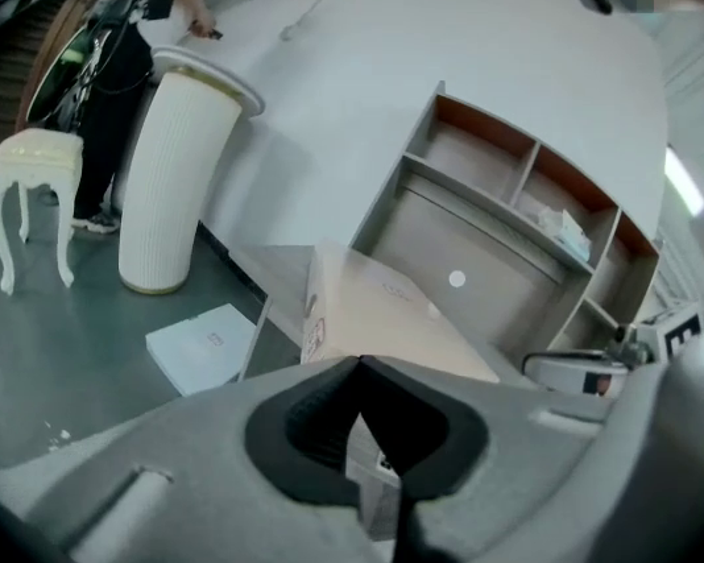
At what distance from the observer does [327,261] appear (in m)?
0.268

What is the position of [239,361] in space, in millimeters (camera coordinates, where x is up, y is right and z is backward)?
(-235, -320, -519)

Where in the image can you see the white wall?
(467, 48)

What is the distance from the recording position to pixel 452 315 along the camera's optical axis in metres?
0.596

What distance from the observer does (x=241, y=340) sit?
0.594 meters

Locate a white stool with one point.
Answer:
(38,152)

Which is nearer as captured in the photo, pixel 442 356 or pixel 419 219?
pixel 442 356

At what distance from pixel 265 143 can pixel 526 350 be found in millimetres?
1306

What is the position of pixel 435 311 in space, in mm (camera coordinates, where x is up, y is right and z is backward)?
(-55, 146, -333)

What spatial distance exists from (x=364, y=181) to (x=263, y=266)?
0.508m

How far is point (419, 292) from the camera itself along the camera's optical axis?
1.316ft

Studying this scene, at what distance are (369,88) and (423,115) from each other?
1.160ft

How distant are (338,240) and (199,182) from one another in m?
0.540

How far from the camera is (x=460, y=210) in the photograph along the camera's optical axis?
0.527 m

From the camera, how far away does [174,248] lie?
593 mm

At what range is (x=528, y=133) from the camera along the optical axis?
31.7 cm

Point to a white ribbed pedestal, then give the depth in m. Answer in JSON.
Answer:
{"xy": [182, 178], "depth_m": 0.484}

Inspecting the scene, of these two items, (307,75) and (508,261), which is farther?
(307,75)

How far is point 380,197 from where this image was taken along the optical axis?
0.495 m

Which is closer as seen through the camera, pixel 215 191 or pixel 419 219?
pixel 419 219
